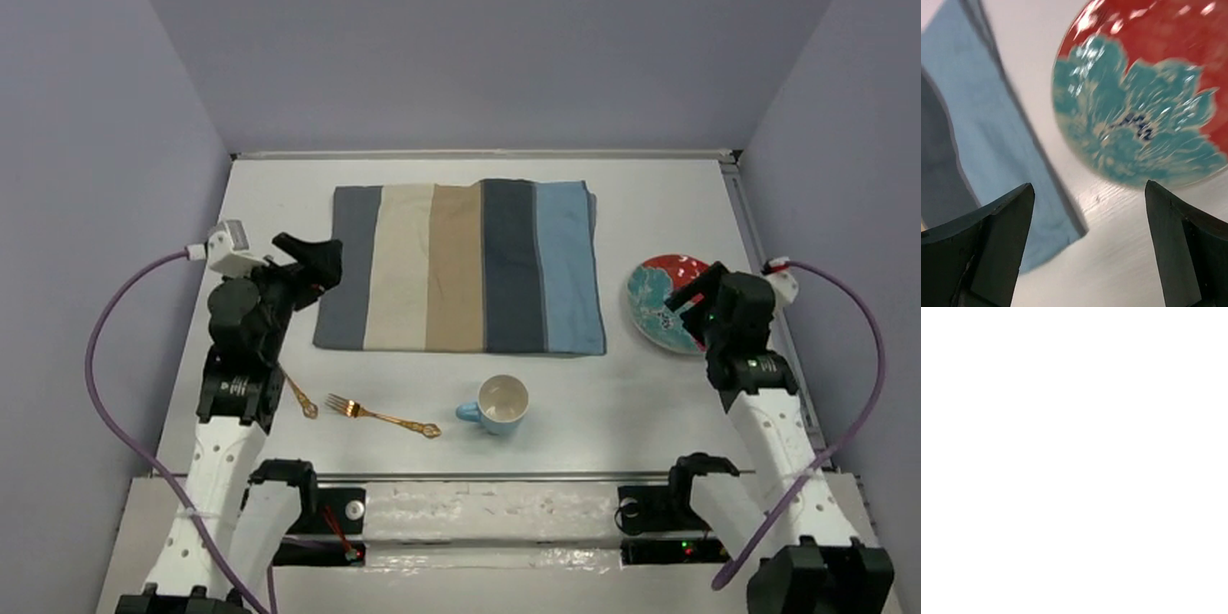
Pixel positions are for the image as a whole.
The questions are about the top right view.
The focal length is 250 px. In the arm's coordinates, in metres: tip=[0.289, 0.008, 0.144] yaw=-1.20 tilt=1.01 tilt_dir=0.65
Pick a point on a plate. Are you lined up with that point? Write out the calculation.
Plate: at (1173, 96)
Going straight down, the gripper lands at: (1135, 182)
Offset right in the image ≈ 0.037 m
Offset up in the image ≈ 0.081 m
Image right, in the arm's axes = (cos(yaw), sin(yaw)) = (cos(-1.20), sin(-1.20)) = (0.362, -0.932)
Image up, in the arm's axes = (-sin(yaw), cos(yaw)) = (0.932, 0.362)
Move = offset right × image right + offset up × image up = 0.037 × (0.362, -0.932) + 0.081 × (0.932, 0.362) = (0.089, -0.005) m
Target = tip + move = (0.289, 0.008) + (0.089, -0.005) = (0.378, 0.003) m
Distance to move = √(0.089² + (-0.005)²) = 0.089 m
Lined up (within 0.02 m)? 0.089 ≥ 0.02, so no
